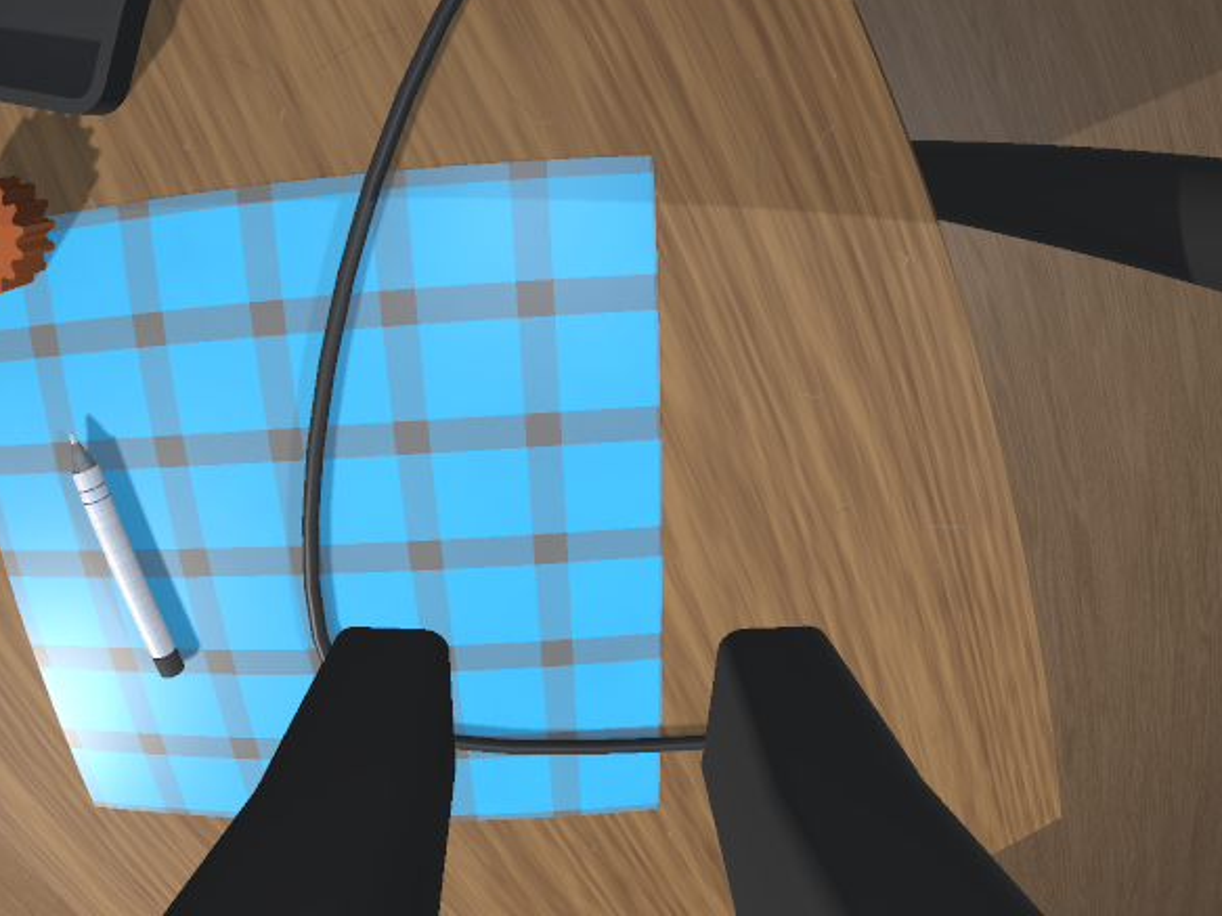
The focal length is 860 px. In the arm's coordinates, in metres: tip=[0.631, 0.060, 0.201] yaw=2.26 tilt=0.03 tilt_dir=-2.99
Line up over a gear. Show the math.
Gear: pixel (7, 229)
Where the gripper would land: (539, 298)
Error right in the picture ≈ -0.175 m
Error up in the picture ≈ 0.029 m
Picture right, in the arm's axes = (cos(yaw), sin(yaw)) = (cos(2.26), sin(2.26)) = (-0.636, 0.772)
Picture up, in the arm's axes = (-sin(yaw), cos(yaw)) = (-0.772, -0.636)
Move = error right · picture right + error up · picture up = -0.175 · (-0.636, 0.772) + 0.029 · (-0.772, -0.636) = (0.089, -0.154) m
Goal = tip + move = (0.631, 0.060) + (0.089, -0.154) = (0.720, -0.094) m
Distance to move = √(0.089² + (-0.154)²) = 0.178 m
Already lined up (within 0.02 m)? 0.178 ≥ 0.02, so no
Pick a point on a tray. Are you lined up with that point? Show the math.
Tray: pixel (34, 5)
Where the gripper would land: (539, 298)
Error right in the picture ≈ -0.174 m
Error up in the picture ≈ 0.106 m
Picture right, in the arm's axes = (cos(yaw), sin(yaw)) = (cos(2.26), sin(2.26)) = (-0.636, 0.772)
Picture up, in the arm's axes = (-sin(yaw), cos(yaw)) = (-0.772, -0.636)
Move = error right · picture right + error up · picture up = -0.174 · (-0.636, 0.772) + 0.106 · (-0.772, -0.636) = (0.029, -0.202) m
Goal = tip + move = (0.631, 0.060) + (0.029, -0.202) = (0.660, -0.142) m
Distance to move = √(0.029² + (-0.202)²) = 0.204 m
Lined up (within 0.02 m)? 0.204 ≥ 0.02, so no
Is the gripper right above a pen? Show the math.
Pen: pixel (124, 562)
Where the gripper would land: (539, 298)
Error right in the picture ≈ -0.154 m
Error up in the picture ≈ -0.095 m
Picture right, in the arm's axes = (cos(yaw), sin(yaw)) = (cos(2.26), sin(2.26)) = (-0.636, 0.772)
Picture up, in the arm's axes = (-sin(yaw), cos(yaw)) = (-0.772, -0.636)
Move = error right · picture right + error up · picture up = -0.154 · (-0.636, 0.772) + (-0.095) · (-0.772, -0.636) = (0.171, -0.058) m
Goal = tip + move = (0.631, 0.060) + (0.171, -0.058) = (0.802, 0.002) m
Distance to move = √(0.171² + (-0.058)²) = 0.181 m
Lined up (within 0.02 m)? 0.181 ≥ 0.02, so no
